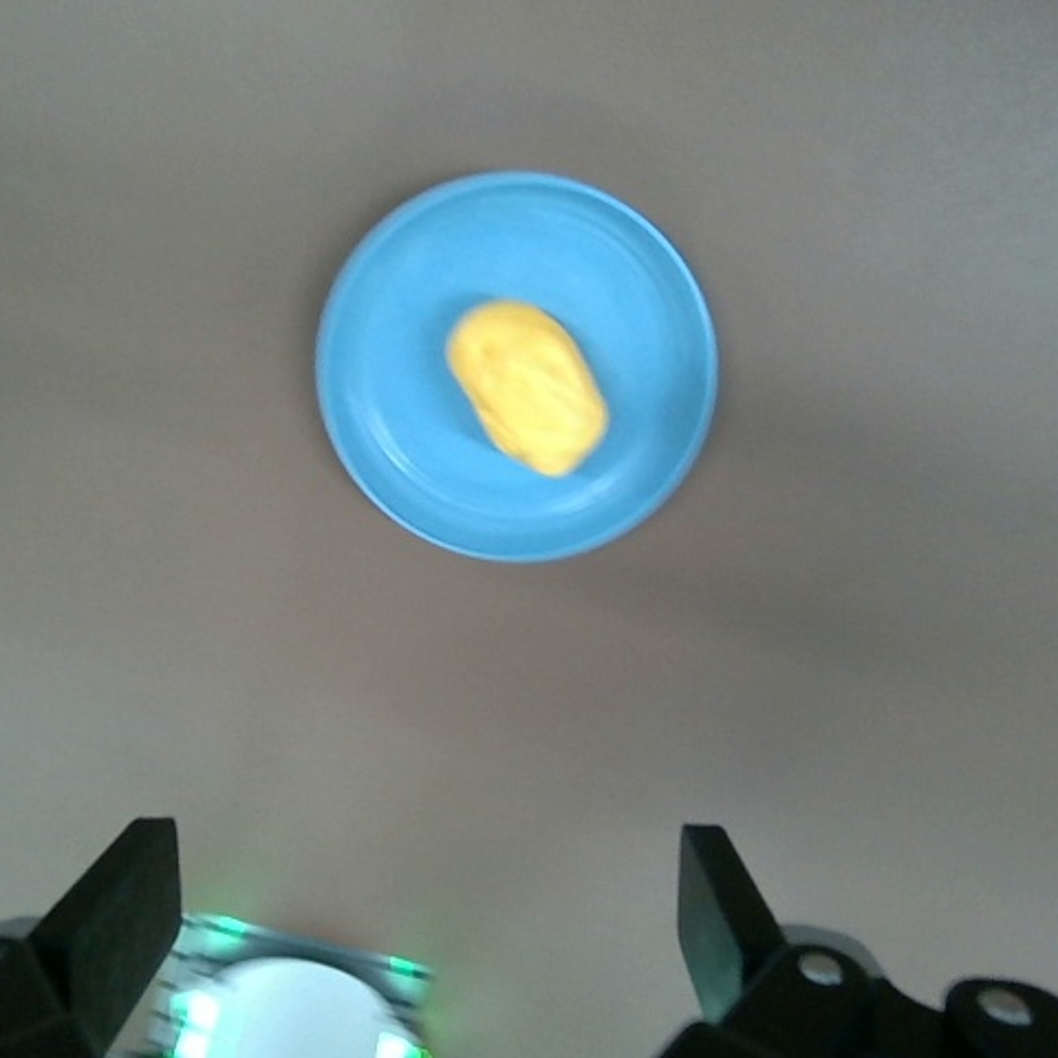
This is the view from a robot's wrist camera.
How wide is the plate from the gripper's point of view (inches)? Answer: 7.9 inches
